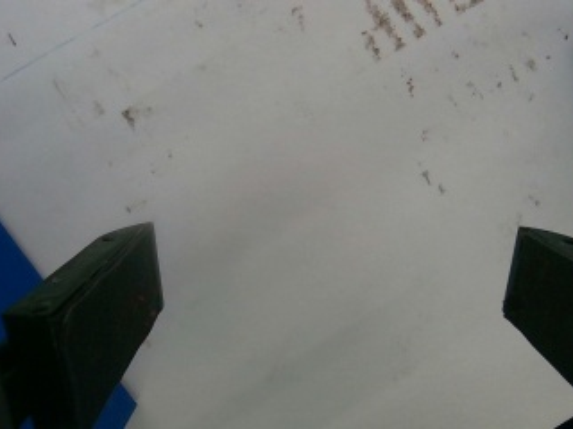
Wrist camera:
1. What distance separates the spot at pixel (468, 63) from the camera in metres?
0.203
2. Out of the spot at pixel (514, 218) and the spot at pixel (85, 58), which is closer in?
spot at pixel (85, 58)
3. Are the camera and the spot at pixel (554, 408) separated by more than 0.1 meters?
yep
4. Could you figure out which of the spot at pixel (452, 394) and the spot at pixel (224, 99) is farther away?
spot at pixel (452, 394)
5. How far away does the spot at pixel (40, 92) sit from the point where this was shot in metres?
0.175
